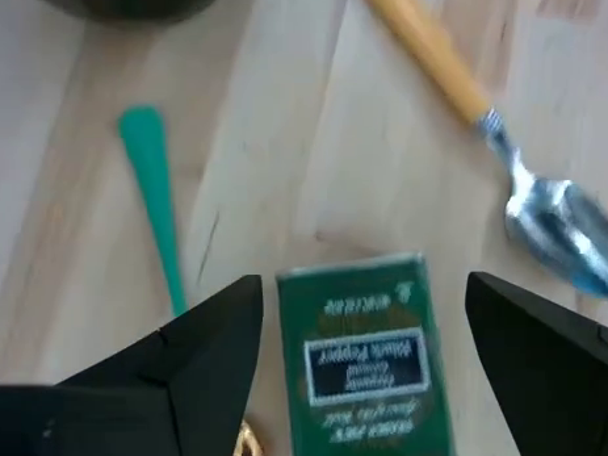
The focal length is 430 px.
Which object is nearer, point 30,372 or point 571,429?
point 571,429

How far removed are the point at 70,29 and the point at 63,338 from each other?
5.86 inches

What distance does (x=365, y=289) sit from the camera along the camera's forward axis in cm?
15.6

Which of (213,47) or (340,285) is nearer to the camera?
(340,285)

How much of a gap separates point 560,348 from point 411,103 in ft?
0.523

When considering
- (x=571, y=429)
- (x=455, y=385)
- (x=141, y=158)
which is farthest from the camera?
(x=141, y=158)

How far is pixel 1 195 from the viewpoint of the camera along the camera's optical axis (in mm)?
202

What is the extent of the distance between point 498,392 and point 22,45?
0.831ft

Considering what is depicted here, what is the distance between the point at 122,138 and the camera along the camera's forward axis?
0.671ft

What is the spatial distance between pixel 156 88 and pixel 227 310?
0.161 meters

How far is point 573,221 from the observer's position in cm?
17.1

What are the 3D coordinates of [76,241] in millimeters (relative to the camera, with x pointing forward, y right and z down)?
(197, -100, 6)

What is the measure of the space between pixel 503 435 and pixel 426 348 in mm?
63

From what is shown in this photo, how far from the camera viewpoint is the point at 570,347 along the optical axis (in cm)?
6.5

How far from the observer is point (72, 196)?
7.91 inches

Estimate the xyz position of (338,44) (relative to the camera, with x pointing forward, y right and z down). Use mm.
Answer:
(212, 17, -92)

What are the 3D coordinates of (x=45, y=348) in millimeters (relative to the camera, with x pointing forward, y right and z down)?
(188, -109, 51)

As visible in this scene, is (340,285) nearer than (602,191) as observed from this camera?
Yes

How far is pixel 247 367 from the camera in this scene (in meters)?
0.092

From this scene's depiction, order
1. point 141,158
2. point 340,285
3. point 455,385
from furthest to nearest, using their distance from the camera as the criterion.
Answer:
point 141,158 → point 455,385 → point 340,285

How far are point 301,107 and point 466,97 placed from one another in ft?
0.257

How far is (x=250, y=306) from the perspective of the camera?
92 mm

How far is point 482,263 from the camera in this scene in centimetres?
18.8
